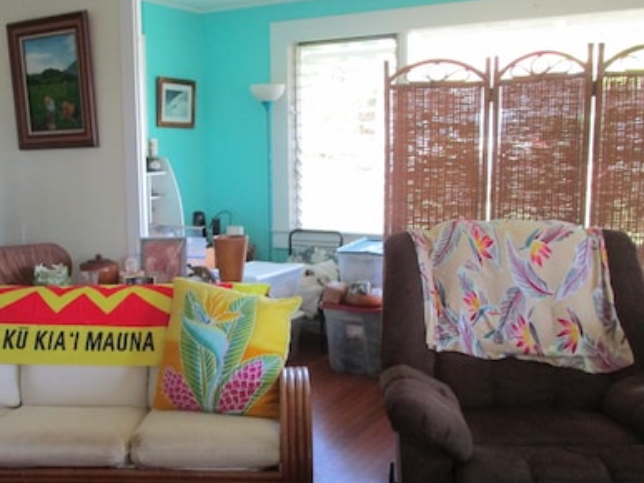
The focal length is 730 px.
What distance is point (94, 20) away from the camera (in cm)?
355

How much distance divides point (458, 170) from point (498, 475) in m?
1.79

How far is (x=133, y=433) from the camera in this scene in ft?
8.22

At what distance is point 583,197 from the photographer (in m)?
3.49

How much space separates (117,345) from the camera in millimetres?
2832

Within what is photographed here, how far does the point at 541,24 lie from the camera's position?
4.84 m

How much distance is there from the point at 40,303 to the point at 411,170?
6.22ft

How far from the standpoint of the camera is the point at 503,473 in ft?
7.20

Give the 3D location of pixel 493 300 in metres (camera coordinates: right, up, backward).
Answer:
(0.63, -0.22, -2.81)

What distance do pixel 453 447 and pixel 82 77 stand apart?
2549mm

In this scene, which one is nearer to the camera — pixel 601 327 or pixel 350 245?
pixel 601 327

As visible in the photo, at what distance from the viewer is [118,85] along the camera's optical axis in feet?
11.7

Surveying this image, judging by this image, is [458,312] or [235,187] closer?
[458,312]

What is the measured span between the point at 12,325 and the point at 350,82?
3223 millimetres

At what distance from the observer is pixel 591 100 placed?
3.45 meters

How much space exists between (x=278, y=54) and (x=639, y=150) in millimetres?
2807

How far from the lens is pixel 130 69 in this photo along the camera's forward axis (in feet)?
11.5

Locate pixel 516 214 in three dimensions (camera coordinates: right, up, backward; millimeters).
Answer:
(915, 130, -3590)

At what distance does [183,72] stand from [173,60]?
0.47 feet

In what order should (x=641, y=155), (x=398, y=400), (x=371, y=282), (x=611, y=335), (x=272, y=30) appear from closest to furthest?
(x=398, y=400) < (x=611, y=335) < (x=641, y=155) < (x=371, y=282) < (x=272, y=30)

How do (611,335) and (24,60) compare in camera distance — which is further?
(24,60)

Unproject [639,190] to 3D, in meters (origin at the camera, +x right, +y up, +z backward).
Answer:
(1.41, 0.23, -3.44)

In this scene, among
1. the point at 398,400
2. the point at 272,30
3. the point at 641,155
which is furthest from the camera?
the point at 272,30
